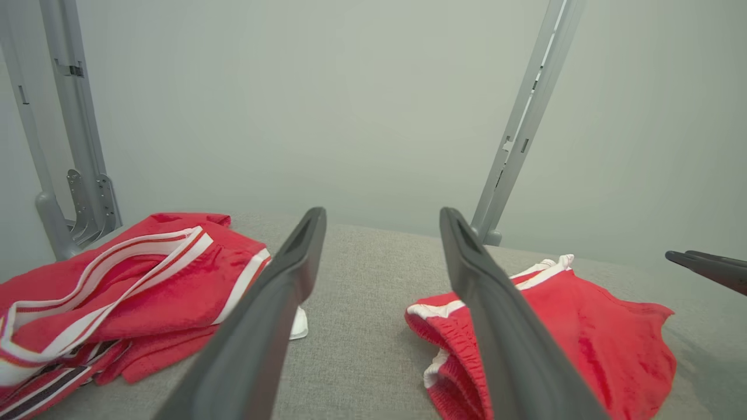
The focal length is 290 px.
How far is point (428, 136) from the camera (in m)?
0.680
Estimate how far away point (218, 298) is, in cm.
22.0
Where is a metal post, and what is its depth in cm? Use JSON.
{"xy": [558, 27], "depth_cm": 58.0}
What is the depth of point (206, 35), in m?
0.579
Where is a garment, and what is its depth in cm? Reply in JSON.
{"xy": [636, 359], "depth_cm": 24.5}
